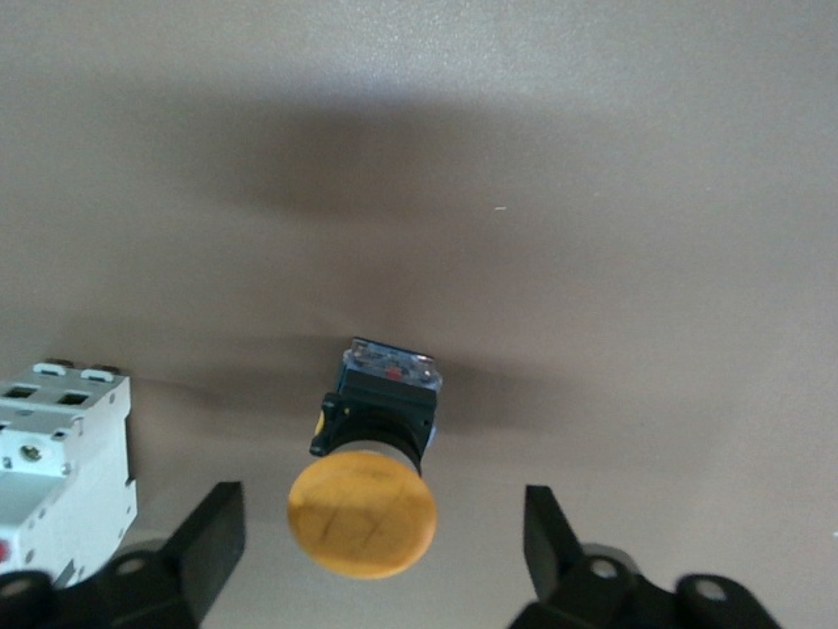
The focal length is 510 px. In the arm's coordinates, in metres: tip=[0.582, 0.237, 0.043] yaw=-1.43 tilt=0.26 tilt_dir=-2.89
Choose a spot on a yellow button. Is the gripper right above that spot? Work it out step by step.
Yellow button: at (364, 515)
Spot straight below the gripper: (388, 501)
Gap right in the image ≈ -0.005 m
Gap up in the image ≈ 0.023 m (as if seen from straight overhead; perspective puts the point's pixel below the landing spot)
Image right, in the arm's axes = (cos(yaw), sin(yaw)) = (cos(-1.43), sin(-1.43)) = (0.140, -0.990)
Image up, in the arm's axes = (-sin(yaw), cos(yaw)) = (0.990, 0.140)
Move = gap right × image right + gap up × image up = -0.005 × (0.140, -0.990) + 0.023 × (0.990, 0.140) = (0.022, 0.008) m
Goal = tip + move = (0.582, 0.237) + (0.022, 0.008) = (0.604, 0.245) m
Length of the move = √(0.022² + 0.008²) = 0.023 m
Lined up (within 0.02 m)? 0.023 ≥ 0.02, so no
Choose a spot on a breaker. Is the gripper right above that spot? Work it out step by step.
Breaker: at (59, 459)
Spot straight below the gripper: (388, 501)
Gap right in the image ≈ -0.104 m
Gap up in the image ≈ 0.016 m
Image right, in the arm's axes = (cos(yaw), sin(yaw)) = (cos(-1.43), sin(-1.43)) = (0.140, -0.990)
Image up, in the arm's axes = (-sin(yaw), cos(yaw)) = (0.990, 0.140)
Move = gap right × image right + gap up × image up = -0.104 × (0.140, -0.990) + 0.016 × (0.990, 0.140) = (0.001, 0.105) m
Goal = tip + move = (0.582, 0.237) + (0.001, 0.105) = (0.583, 0.342) m
Length of the move = √(0.001² + 0.105²) = 0.105 m
Lined up (within 0.02 m)? 0.105 ≥ 0.02, so no
